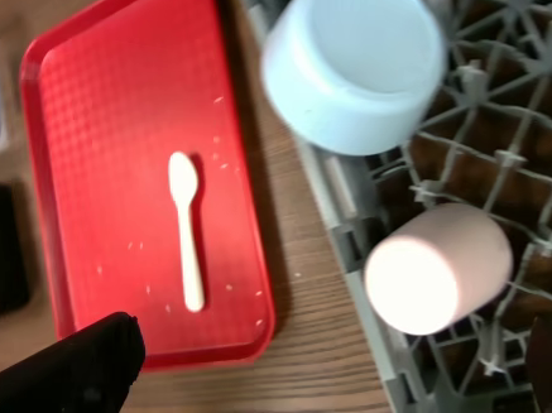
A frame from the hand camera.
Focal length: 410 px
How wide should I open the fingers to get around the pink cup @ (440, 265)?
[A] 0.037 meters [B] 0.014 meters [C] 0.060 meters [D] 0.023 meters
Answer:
[C]
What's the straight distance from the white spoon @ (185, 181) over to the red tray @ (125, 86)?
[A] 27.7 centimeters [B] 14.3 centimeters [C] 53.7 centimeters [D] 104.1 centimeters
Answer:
[B]
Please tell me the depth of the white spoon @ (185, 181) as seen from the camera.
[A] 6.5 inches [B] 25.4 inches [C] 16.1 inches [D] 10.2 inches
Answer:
[C]
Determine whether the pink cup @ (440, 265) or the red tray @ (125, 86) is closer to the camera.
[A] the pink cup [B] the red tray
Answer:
[A]
